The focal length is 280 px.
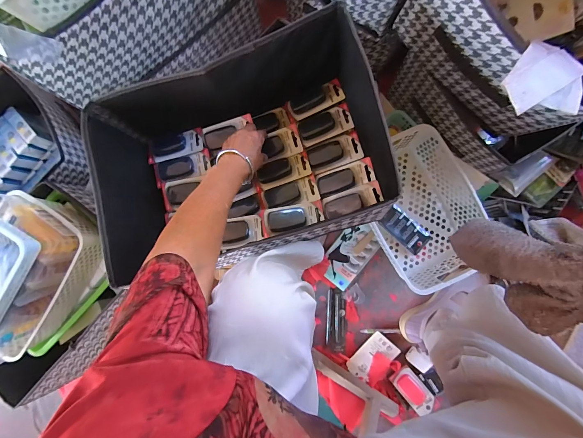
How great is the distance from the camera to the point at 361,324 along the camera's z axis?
27.53 inches

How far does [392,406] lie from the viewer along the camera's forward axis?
0.666 meters

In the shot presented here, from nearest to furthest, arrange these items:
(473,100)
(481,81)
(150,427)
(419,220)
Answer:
(150,427) → (481,81) → (473,100) → (419,220)

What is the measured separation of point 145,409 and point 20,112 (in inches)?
34.43

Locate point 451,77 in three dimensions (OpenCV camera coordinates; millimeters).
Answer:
(266, -235, 469)

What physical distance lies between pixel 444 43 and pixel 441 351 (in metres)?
0.498

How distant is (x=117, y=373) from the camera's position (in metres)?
0.166

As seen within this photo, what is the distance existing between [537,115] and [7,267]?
85.6 centimetres

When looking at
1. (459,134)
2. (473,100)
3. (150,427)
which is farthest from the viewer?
(459,134)

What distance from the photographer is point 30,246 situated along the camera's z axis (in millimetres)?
484

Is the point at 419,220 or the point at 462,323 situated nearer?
the point at 462,323

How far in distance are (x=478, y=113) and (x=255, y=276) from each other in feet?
1.566

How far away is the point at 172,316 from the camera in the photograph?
0.221 m

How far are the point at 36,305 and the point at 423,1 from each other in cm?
86.4

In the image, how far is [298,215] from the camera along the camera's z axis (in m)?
0.487

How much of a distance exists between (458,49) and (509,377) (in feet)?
1.412

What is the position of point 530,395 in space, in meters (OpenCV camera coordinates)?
(0.252, 0.186, 0.297)

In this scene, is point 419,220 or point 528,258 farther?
point 419,220

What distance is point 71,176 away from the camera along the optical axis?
630mm

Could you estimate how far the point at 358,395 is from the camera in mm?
676

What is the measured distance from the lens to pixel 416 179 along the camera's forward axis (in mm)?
636

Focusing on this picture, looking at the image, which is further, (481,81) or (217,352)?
(481,81)

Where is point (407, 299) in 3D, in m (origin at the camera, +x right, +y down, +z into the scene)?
(0.280, 0.195, 0.682)
